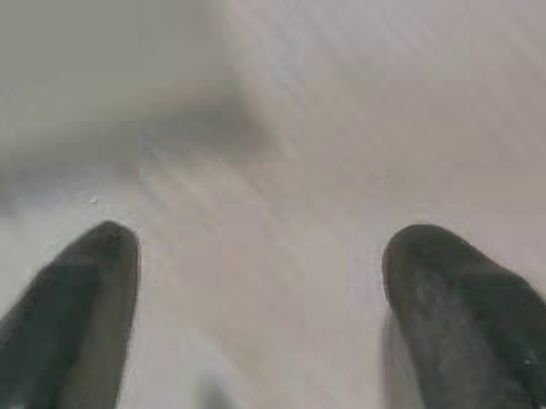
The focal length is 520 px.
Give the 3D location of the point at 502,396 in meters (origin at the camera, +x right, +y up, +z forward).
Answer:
(0.027, -0.023, 0.065)

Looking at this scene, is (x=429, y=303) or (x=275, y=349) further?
(x=275, y=349)

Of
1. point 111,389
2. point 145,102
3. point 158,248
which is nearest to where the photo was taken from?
point 111,389

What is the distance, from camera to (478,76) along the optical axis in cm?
8.6

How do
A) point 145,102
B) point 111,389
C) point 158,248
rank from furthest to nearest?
1. point 158,248
2. point 145,102
3. point 111,389

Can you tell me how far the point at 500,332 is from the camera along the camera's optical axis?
6.9 cm

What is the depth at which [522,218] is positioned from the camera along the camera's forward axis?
3.67 inches

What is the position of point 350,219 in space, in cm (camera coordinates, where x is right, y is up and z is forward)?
(1.5, -0.3, 10.4)

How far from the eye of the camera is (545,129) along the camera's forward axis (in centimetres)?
8.7

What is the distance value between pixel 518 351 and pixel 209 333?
84mm

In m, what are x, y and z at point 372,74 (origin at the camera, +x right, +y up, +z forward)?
(0.016, 0.022, 0.090)

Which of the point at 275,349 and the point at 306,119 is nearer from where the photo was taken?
the point at 306,119

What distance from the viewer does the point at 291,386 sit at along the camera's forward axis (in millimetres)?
136

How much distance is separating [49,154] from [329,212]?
62mm

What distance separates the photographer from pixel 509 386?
6.4 centimetres

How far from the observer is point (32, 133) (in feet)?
0.358

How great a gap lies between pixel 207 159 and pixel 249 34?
0.087 ft

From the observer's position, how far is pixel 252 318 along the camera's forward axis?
127 mm

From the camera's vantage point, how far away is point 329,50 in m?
0.089

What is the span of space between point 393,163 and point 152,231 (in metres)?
0.057

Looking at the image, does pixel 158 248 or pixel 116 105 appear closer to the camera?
pixel 116 105

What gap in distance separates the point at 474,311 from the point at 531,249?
0.089 feet
